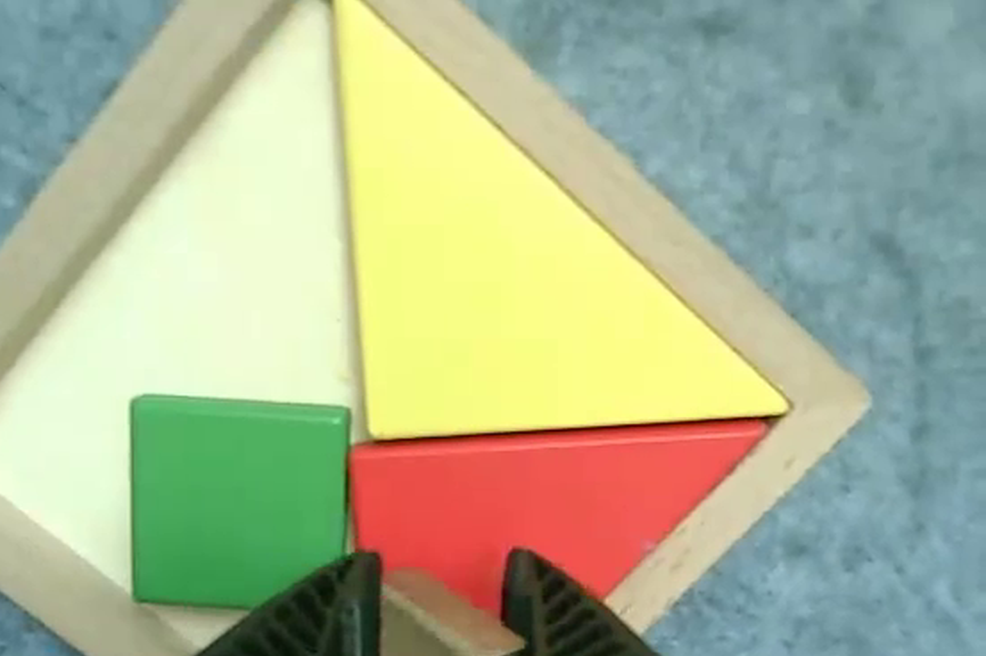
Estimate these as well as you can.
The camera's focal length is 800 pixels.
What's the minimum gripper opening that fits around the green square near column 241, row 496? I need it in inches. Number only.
1.4
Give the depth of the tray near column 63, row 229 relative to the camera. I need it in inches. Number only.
5.0
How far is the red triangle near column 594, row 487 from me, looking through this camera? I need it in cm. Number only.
13.1
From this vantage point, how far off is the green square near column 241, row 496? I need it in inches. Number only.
5.2
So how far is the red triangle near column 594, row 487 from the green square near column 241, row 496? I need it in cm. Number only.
5.8
